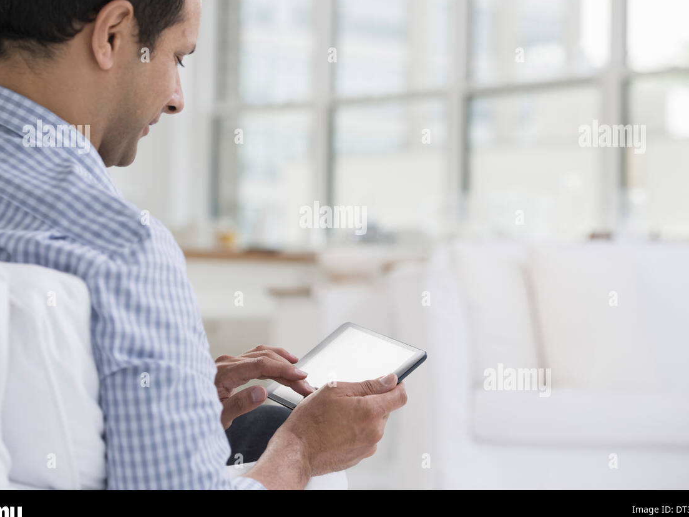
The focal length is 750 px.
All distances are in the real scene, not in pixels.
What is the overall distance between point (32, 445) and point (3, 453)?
22 millimetres

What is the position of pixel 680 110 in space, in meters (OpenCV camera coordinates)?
(1.72, -0.76, 3.85)

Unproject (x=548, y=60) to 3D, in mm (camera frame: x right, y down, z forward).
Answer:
(1150, -1115, 4239)

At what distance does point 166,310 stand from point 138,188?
15.7 feet

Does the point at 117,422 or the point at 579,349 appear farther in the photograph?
the point at 579,349

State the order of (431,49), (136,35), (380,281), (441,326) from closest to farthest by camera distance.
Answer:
(136,35) → (441,326) → (380,281) → (431,49)

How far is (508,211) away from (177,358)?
391cm

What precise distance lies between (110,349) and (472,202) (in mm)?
4017

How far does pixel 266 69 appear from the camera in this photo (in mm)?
5238

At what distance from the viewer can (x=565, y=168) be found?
4.21m

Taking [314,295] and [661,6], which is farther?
[661,6]

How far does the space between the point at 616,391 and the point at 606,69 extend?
2.50 metres

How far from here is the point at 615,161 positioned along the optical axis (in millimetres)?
4054

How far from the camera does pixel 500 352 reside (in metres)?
2.20

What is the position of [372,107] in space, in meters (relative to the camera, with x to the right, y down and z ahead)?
(0.18, -0.98, 4.86)

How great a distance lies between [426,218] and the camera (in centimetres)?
462

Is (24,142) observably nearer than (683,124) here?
Yes

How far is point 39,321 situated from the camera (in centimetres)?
59

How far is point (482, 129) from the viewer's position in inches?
177

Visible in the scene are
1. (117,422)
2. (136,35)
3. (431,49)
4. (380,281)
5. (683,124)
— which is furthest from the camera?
(431,49)

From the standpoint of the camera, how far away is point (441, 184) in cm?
459

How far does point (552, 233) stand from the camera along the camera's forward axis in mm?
4239

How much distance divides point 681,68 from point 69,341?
3.91 m
